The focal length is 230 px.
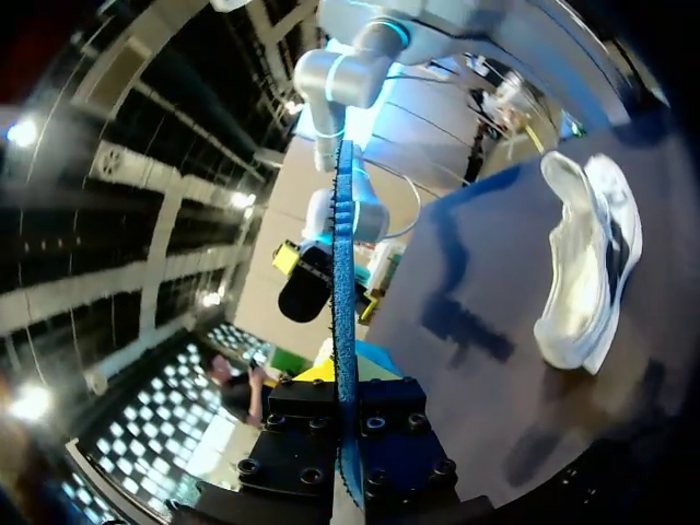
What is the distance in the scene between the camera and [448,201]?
0.80m

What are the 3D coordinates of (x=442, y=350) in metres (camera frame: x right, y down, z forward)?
(0.221, 0.194, 0.487)

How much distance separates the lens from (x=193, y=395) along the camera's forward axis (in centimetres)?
450.2

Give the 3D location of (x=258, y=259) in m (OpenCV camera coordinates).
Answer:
(-1.008, -0.092, 2.476)

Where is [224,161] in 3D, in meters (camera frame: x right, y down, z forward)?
(-2.807, -2.429, 4.327)

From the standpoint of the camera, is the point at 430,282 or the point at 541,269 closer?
the point at 541,269

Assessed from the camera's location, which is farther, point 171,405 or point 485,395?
point 171,405

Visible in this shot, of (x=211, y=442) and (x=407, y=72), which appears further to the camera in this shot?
(x=211, y=442)

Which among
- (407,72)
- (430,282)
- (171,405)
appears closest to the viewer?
(430,282)

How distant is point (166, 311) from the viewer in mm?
4277

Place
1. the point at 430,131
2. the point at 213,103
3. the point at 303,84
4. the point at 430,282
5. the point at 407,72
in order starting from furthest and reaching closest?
the point at 213,103 > the point at 430,131 > the point at 407,72 > the point at 430,282 > the point at 303,84

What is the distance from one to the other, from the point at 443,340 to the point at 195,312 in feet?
22.65

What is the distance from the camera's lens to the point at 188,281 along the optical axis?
4.84m

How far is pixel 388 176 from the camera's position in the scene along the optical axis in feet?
6.98

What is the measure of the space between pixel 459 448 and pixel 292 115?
6.83 meters

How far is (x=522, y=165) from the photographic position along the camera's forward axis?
0.40m

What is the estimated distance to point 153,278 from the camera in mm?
3516

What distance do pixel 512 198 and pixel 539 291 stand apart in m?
0.26

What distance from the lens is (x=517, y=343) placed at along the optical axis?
0.28m

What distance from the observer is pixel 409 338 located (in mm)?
673

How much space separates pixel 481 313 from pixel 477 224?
0.27 meters

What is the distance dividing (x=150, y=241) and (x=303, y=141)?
3.52 metres

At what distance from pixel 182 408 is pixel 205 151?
650.4 centimetres
